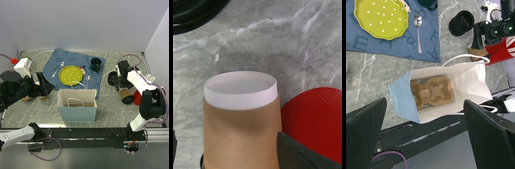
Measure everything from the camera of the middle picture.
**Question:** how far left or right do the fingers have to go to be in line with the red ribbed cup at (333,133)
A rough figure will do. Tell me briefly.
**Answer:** Best guess: 4in right.

